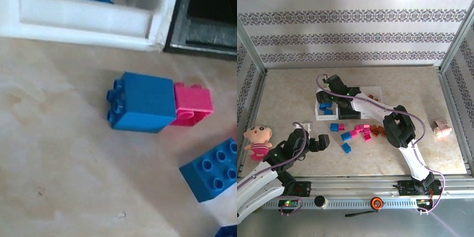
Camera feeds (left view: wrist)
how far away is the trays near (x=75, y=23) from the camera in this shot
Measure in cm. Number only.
22.3
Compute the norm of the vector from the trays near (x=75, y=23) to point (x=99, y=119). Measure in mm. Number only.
69
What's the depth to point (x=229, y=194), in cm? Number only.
25.4
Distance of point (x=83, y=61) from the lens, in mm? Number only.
256
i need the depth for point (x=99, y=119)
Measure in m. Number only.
0.240
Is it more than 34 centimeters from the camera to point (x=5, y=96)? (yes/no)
No.
